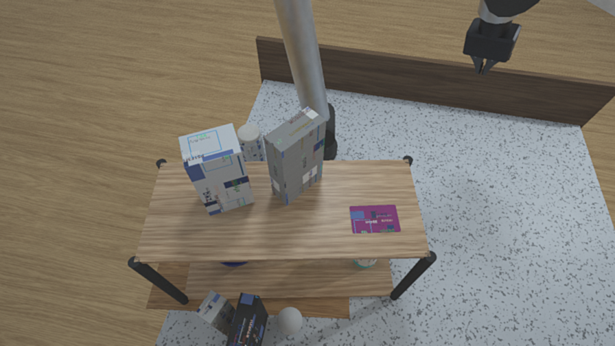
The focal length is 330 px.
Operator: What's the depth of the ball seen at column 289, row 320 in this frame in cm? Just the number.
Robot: 70.5
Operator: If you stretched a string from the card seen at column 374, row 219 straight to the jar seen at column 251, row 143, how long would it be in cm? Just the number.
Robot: 44.4
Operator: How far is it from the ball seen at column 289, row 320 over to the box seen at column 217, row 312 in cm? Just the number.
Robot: 18.4
